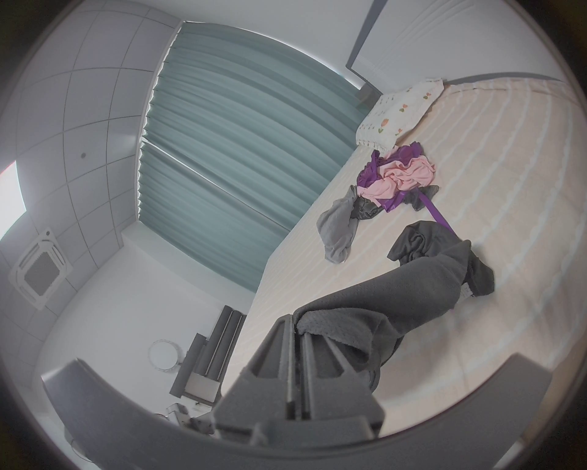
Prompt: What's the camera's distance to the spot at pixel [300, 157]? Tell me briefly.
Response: Maybe 1.54 m.

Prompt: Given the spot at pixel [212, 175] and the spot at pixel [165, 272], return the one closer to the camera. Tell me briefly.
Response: Should be the spot at pixel [212, 175].

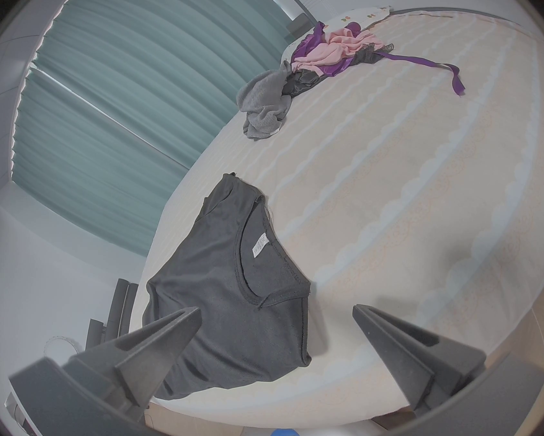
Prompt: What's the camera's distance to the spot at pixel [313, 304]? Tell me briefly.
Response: Maybe 0.14 m.

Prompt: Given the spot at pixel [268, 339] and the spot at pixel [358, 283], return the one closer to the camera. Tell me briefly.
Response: Should be the spot at pixel [358, 283].

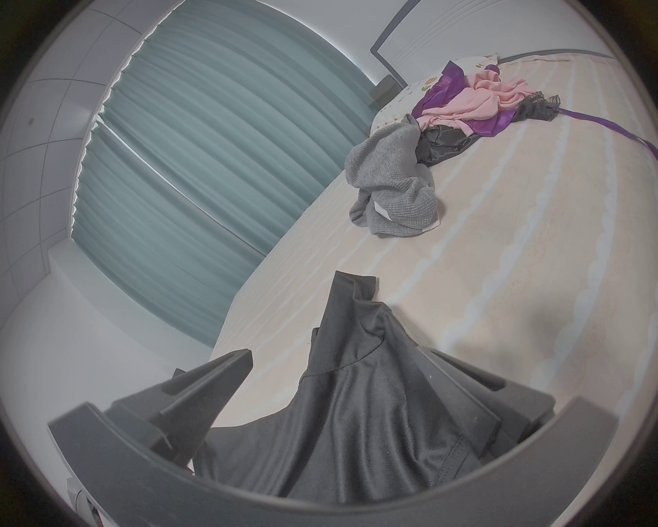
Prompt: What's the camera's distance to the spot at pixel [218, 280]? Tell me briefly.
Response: Maybe 1.61 m.

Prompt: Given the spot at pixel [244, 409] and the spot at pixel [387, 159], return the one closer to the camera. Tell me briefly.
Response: Should be the spot at pixel [387, 159].

